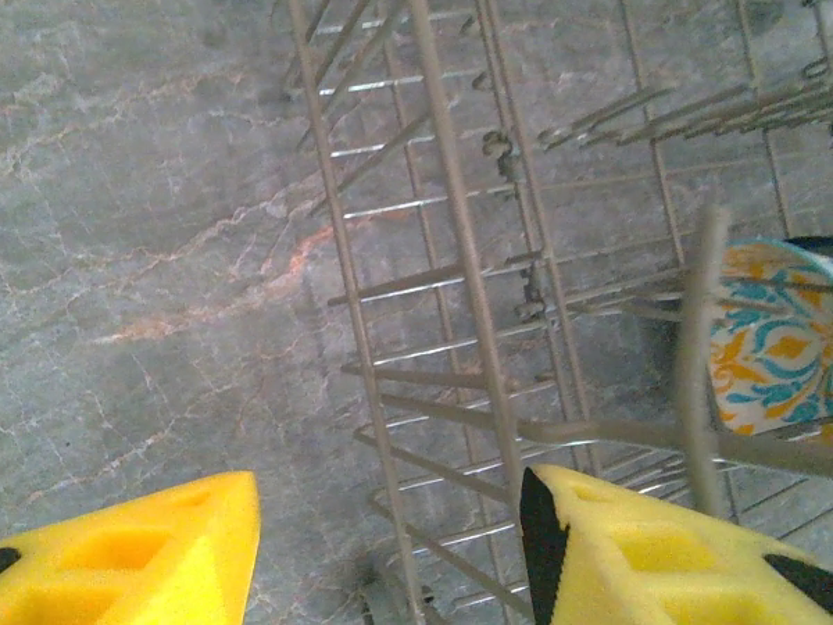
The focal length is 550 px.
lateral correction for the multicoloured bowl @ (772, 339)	Right.
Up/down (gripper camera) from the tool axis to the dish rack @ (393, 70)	Up.
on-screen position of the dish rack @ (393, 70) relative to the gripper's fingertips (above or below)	Above.
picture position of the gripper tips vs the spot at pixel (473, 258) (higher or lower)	Lower.
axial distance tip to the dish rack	26.5 cm.
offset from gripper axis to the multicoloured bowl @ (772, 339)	Right: 23.1 cm; down: 9.5 cm.
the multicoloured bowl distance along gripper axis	21.5 cm.
